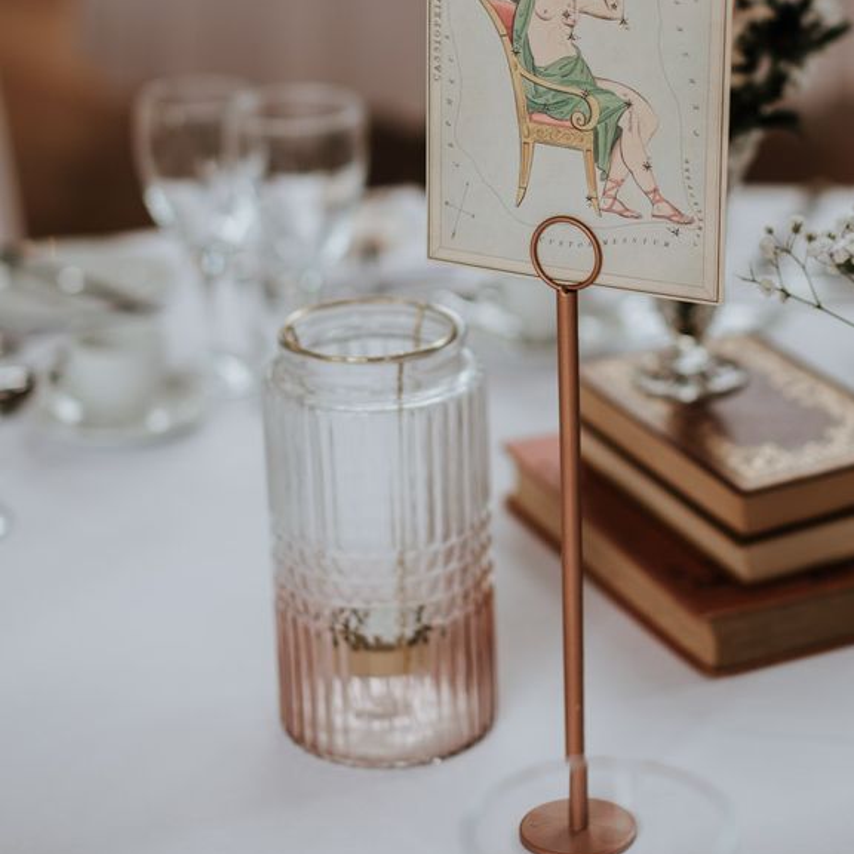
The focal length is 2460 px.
Q: Width across the ribbed glass candle holder located at (x=381, y=534), please.
A: 0.079 m
Q: Guess the length of the wine glass located at (x=199, y=205).
A: 0.165 m
Q: Out of the copper table number stand located at (x=577, y=811) and the wine glass located at (x=199, y=205), which is closer in?
A: The copper table number stand
Q: how far the copper table number stand located at (x=577, y=811) from the ribbed glass candle holder located at (x=381, y=534)
A: 0.127 m
